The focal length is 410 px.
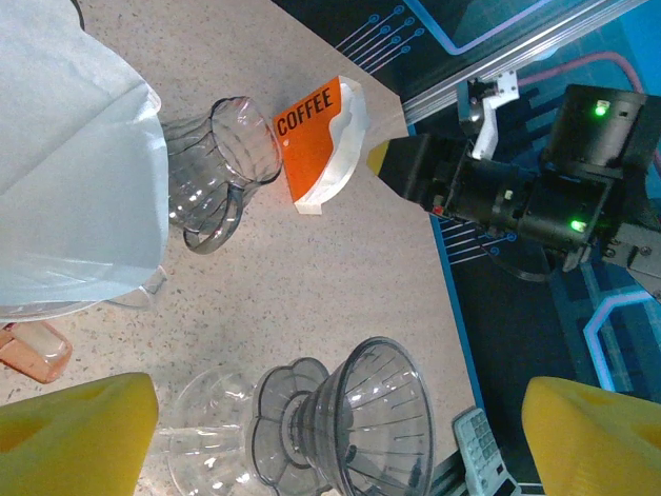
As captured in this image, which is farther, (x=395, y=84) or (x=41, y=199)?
(x=395, y=84)

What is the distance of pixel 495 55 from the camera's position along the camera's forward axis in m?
0.82

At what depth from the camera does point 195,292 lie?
365mm

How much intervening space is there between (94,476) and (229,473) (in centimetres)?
30.6

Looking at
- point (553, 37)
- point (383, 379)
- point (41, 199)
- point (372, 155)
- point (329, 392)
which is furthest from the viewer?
point (553, 37)

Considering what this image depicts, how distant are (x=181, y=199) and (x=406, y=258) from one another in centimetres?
45.1

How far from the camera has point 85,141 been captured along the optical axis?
0.14 m

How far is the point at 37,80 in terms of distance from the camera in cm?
13.5

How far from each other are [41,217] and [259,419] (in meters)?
0.18

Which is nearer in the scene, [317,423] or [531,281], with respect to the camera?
[317,423]

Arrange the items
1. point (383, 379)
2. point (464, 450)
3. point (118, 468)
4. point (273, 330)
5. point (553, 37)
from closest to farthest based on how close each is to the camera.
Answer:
1. point (118, 468)
2. point (383, 379)
3. point (273, 330)
4. point (464, 450)
5. point (553, 37)

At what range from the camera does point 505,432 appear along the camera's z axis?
766mm

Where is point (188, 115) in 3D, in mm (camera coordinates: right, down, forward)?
(-146, -136, 420)

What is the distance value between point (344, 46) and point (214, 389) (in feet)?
2.06

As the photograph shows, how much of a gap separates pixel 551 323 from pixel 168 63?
0.73 meters

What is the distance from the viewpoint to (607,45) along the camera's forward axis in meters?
0.72

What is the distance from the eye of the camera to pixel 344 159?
1.580ft

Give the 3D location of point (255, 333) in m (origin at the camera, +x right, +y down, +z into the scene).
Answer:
(-0.074, 0.084, 0.404)

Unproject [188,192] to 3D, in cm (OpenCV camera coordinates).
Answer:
(-11.4, -4.5, 33.1)

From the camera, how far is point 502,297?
79.5cm

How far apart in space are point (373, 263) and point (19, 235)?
20.48 inches

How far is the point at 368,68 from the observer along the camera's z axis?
80.4 centimetres

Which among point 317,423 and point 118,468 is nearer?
point 118,468
